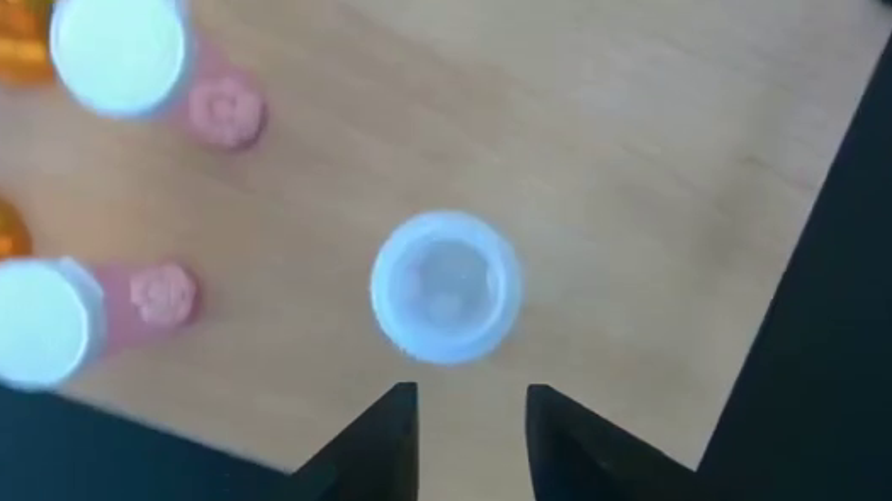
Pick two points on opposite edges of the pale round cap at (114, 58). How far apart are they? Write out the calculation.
Real size ≈ 2.5 cm
Edge pixels: (53, 58), (191, 58)
Apparent size = 191 - 53 = 138 px
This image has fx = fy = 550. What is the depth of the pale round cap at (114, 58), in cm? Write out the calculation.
Depth = focal length · real size / apparent size = 550 · 2.5 / 138 = 10.0 cm
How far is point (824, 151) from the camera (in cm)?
16.4
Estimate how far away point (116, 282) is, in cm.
13.2
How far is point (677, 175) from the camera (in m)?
0.167
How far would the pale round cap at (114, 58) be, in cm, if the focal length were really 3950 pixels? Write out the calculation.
Depth = focal length · real size / apparent size = 3950 · 2.5 / 138 = 71.6 cm
